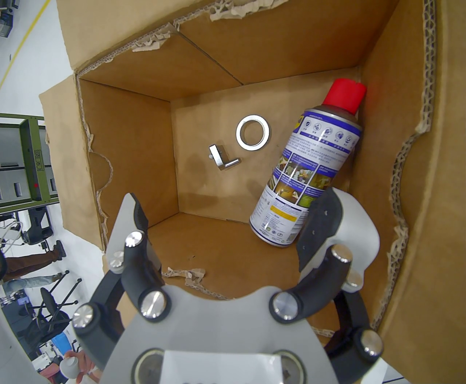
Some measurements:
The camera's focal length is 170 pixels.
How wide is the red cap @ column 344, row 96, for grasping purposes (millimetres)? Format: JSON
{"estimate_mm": 33}
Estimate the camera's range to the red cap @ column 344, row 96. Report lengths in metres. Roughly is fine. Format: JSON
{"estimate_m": 0.16}
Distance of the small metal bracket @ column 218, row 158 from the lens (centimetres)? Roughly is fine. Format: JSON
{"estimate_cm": 27}
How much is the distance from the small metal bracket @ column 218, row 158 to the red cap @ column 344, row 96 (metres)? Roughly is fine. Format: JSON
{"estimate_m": 0.17}
